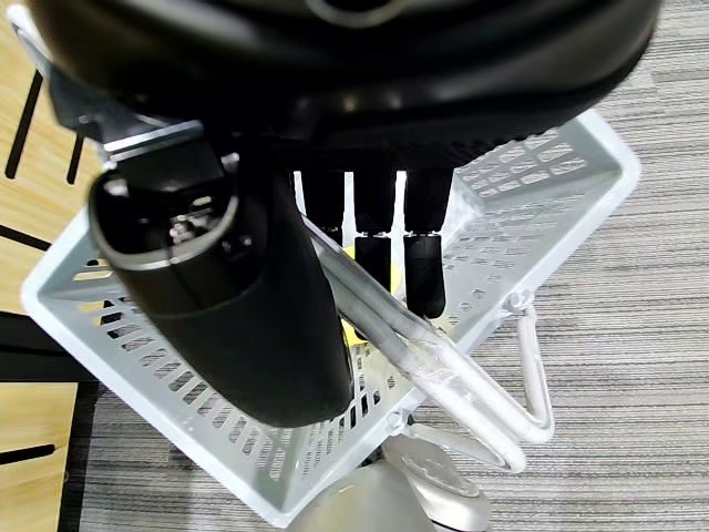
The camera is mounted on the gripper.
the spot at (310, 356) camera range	3.3 in
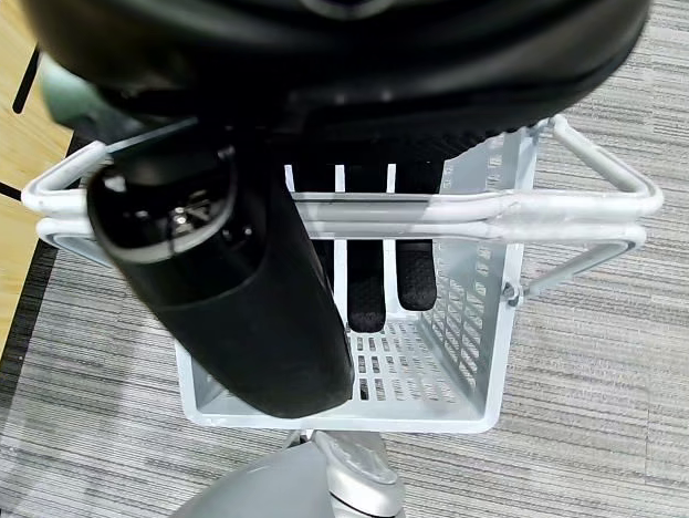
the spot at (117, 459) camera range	22.8 in
